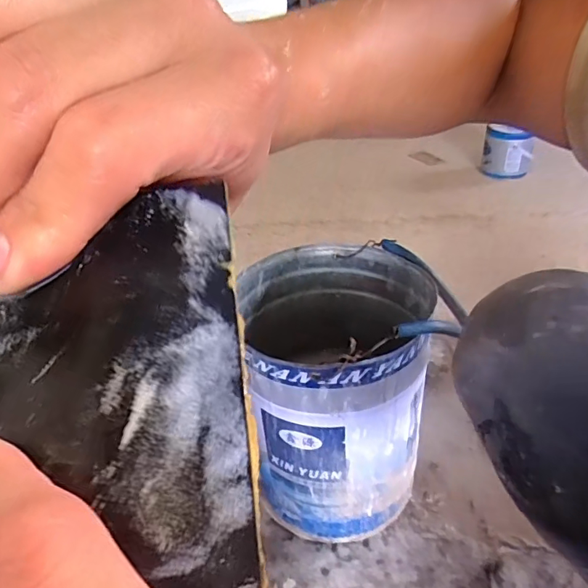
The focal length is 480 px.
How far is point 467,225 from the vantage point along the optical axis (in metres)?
1.416

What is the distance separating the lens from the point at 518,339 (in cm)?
35.1

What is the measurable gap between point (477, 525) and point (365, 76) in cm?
68.4

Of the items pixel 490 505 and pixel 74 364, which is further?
pixel 490 505

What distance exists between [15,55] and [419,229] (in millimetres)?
1412

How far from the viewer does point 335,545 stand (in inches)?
27.34

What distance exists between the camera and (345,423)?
55.7 cm

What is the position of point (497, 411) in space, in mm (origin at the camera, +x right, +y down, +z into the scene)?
(159, 92, 374)

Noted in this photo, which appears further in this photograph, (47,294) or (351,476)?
(351,476)

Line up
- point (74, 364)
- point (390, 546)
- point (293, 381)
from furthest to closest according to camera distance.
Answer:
point (390, 546)
point (293, 381)
point (74, 364)

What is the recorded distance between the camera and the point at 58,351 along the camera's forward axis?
109 mm

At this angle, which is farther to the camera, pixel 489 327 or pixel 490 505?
pixel 490 505

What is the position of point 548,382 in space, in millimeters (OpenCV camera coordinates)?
(181, 63, 341)

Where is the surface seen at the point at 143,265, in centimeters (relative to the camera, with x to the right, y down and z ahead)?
(-3.6, -0.7, 11.5)

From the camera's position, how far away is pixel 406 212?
146.2 cm

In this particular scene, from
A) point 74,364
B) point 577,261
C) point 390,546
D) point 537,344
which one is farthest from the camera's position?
point 577,261

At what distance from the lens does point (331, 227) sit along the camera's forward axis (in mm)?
1509

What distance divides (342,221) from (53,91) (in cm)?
143.4

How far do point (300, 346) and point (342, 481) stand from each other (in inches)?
9.82

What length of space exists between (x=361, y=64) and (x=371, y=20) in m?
0.027

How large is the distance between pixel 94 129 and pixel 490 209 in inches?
58.45

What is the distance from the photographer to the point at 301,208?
1.425 m

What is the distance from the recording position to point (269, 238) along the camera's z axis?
4.663ft
